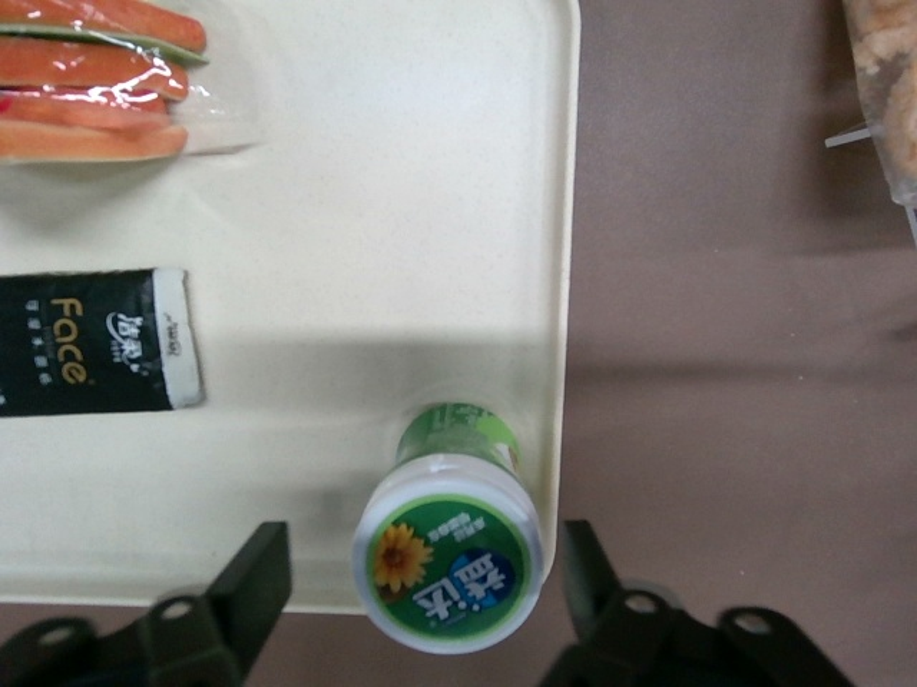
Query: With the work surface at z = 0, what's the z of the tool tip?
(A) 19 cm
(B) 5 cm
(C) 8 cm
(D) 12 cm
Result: (C) 8 cm
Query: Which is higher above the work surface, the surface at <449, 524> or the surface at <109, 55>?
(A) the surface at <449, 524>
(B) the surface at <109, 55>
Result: (A) the surface at <449, 524>
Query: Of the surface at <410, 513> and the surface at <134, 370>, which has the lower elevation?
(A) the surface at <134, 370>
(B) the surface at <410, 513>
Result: (A) the surface at <134, 370>
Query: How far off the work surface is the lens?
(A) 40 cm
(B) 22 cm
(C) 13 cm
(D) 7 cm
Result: (B) 22 cm
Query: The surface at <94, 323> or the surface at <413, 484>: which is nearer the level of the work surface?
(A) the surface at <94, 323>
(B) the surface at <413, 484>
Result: (A) the surface at <94, 323>
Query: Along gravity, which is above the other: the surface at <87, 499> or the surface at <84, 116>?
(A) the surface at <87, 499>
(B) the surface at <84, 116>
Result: (B) the surface at <84, 116>
